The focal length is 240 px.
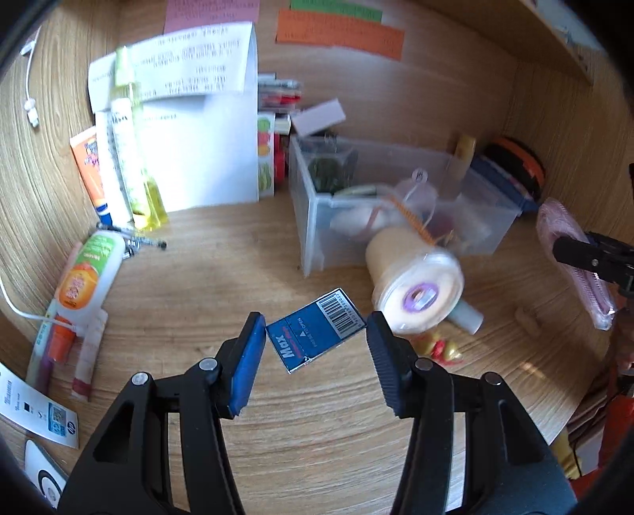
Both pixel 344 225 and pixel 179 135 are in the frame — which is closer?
pixel 344 225

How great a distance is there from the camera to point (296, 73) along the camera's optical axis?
29.7cm

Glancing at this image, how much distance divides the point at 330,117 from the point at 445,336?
29.7 cm

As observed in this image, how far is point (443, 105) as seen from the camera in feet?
1.195

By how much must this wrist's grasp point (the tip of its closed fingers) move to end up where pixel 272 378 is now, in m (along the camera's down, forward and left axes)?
(0.046, 0.014, 0.029)

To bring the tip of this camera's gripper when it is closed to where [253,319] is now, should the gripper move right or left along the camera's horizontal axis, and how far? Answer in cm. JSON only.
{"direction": "left", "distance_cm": 2.9}

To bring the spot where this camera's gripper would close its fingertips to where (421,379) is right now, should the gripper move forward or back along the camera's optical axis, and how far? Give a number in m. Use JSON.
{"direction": "back", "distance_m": 0.062}

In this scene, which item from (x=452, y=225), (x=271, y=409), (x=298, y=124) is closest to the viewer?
(x=271, y=409)

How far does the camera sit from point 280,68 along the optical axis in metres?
0.287

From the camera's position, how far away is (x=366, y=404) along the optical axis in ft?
0.441

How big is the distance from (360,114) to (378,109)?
0.116 ft

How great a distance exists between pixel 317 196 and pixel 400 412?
0.138 m

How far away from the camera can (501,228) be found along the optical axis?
228 mm

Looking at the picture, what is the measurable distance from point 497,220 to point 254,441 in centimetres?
30.1

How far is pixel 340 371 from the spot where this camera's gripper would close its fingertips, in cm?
5.1

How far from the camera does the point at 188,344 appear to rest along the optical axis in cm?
15.3

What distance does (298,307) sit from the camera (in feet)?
0.620

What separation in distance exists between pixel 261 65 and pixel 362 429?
440mm

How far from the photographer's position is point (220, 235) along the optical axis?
24.6cm

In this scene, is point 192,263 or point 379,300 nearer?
point 379,300

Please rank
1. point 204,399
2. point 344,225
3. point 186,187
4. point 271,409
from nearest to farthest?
point 204,399
point 271,409
point 344,225
point 186,187

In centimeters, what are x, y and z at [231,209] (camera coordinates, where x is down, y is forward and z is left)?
(-5.7, 28.3, 10.4)

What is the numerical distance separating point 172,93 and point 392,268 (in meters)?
0.250

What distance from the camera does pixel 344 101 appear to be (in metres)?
0.344

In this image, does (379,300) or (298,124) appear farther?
(298,124)

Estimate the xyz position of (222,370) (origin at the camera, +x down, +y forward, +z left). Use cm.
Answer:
(4.0, 7.4, 3.3)

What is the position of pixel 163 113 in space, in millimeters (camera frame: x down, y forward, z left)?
(-158, 196, 169)
